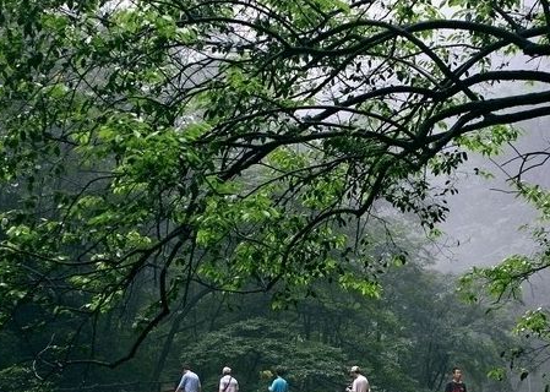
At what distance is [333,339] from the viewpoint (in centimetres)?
3659

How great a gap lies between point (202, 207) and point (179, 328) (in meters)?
30.4

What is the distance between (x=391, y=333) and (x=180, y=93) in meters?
31.6

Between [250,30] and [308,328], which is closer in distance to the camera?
[250,30]

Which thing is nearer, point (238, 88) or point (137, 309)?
point (238, 88)

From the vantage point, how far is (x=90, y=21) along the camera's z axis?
756cm

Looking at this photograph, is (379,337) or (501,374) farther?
(379,337)

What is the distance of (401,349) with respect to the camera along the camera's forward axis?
128 feet

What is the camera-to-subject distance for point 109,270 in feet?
25.6

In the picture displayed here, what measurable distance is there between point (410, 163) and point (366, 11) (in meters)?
1.55

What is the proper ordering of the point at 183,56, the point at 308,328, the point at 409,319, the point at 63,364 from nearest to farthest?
the point at 63,364
the point at 183,56
the point at 308,328
the point at 409,319

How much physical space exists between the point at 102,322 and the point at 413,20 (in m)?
29.9

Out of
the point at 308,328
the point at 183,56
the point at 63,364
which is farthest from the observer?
the point at 308,328

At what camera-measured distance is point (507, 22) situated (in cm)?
802

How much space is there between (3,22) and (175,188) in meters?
1.81

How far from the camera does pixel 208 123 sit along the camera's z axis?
7.43 meters

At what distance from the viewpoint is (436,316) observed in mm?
42946

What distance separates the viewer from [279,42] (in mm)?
7877

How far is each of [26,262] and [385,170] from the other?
3.13 meters

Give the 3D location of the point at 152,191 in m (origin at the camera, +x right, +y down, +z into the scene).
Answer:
(-0.92, -0.03, 7.21)

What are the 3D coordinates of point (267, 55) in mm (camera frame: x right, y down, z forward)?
(-54, -1123, 7597)

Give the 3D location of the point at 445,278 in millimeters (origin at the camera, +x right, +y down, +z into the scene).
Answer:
(8736, 4241, 47842)

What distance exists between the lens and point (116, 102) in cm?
777
